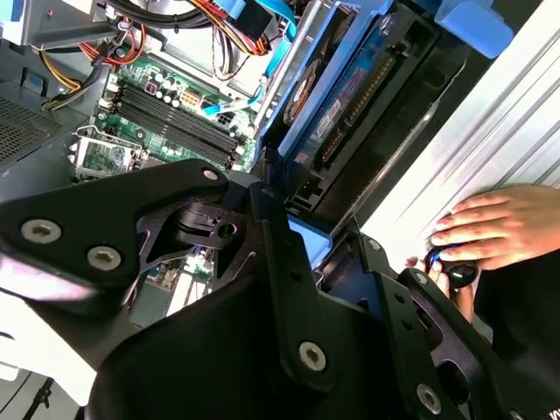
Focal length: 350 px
Of the two, the spot at (195,281) and the spot at (325,332), which one is farther back? -> spot at (195,281)
Estimate depth: the spot at (63,212). (in mm) A rough figure will do. -> 68
How far does the spot at (528,340) lie from the point of view of this shot? (in mm) A rough figure will do. -> 605
The spot at (146,219) to the spot at (325,332), how far? (in mm) A rough figure will do. -> 48
does the camera sit more than 50 millimeters from the spot at (146,219)
True or false? -> True
Please report the distance between the lens and the spot at (83,265). (in mm) A rough figure will do. -> 60
Could you estimate how far the spot at (410,346) is from the camera? (in mm) A rough figure will do. -> 79
